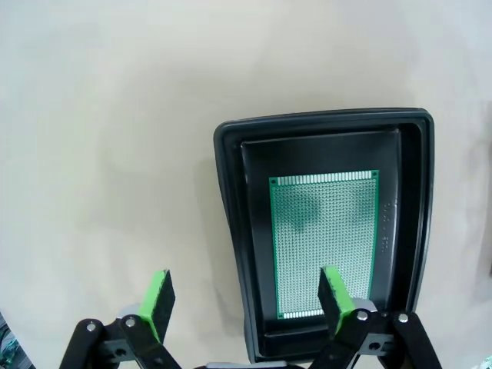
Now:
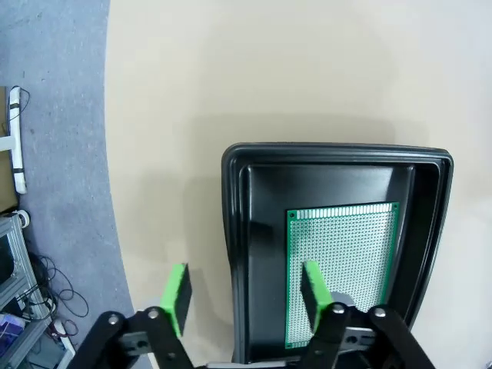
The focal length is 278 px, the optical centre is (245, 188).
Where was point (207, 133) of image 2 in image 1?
out of view
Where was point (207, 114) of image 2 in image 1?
out of view
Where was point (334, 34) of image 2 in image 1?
out of view
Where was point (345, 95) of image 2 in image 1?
[9, 170]
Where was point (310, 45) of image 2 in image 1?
out of view
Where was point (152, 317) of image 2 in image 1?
on the gripper
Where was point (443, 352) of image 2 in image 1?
out of view
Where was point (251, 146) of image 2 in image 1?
moved
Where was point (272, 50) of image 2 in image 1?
out of view
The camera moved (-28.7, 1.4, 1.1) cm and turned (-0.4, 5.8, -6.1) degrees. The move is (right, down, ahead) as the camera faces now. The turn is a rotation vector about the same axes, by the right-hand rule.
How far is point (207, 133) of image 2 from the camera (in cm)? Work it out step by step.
In image 1: out of view, so can't triangulate
Depth by eye ≈ 15.4 cm
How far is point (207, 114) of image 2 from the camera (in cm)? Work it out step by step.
In image 1: out of view, so can't triangulate
Depth by eye ≈ 15.1 cm
